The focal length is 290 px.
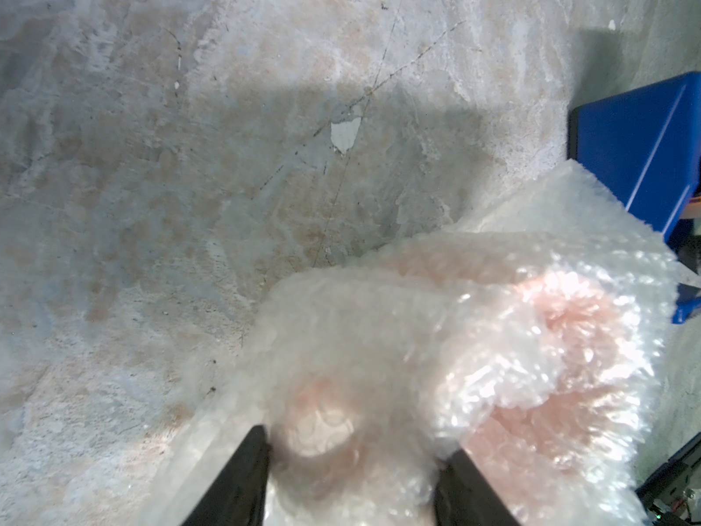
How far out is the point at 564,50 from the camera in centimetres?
21.7

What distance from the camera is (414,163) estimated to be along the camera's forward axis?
17.9 centimetres

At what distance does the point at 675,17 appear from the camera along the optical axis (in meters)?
0.27

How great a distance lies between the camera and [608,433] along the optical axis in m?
0.10

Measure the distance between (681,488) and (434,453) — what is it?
29.41 inches

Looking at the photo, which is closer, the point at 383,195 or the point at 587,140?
the point at 383,195

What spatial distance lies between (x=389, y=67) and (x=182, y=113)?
0.11 meters

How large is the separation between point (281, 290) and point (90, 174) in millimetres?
91

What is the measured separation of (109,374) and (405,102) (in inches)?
7.77

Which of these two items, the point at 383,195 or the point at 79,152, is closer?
the point at 79,152

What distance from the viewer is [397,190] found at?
0.18m

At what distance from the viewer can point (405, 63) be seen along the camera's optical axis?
16.9cm

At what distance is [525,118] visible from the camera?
20.9 centimetres

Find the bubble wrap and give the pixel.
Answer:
(545, 218)

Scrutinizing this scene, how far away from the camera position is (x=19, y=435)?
12.0 centimetres

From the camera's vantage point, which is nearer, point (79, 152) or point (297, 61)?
point (79, 152)

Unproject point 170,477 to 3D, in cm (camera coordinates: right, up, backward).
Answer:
(-8.9, -9.9, -14.3)

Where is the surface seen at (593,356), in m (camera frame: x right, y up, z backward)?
(0.075, -0.027, -0.092)
